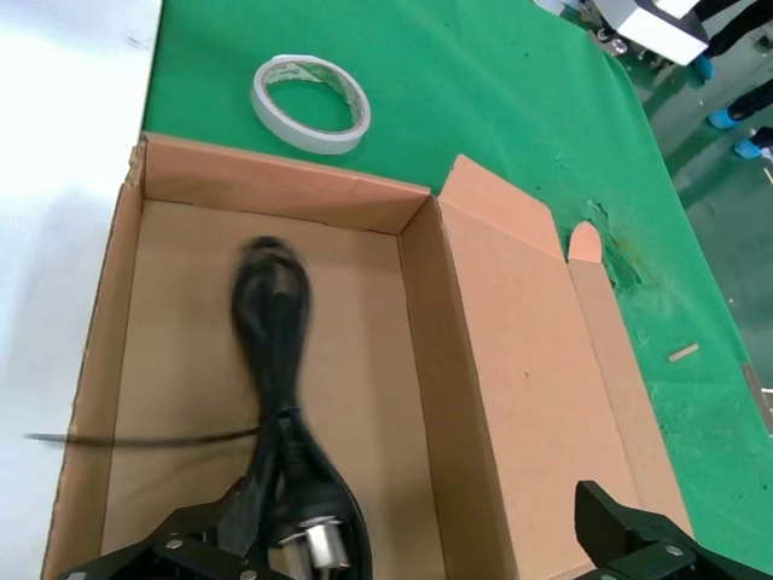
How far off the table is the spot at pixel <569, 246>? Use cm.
0.0 cm
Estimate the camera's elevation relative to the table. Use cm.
25.9 cm
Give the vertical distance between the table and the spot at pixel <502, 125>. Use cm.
0.0 cm
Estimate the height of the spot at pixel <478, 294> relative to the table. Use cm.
4.3 cm
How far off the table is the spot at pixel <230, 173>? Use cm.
3.2 cm
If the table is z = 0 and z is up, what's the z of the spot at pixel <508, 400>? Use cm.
4.2 cm
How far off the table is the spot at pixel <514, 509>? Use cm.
4.7 cm
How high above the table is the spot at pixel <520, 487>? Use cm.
4.5 cm
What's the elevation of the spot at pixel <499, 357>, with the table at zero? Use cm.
4.2 cm
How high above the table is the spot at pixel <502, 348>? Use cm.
4.0 cm
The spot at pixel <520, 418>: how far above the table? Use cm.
3.9 cm
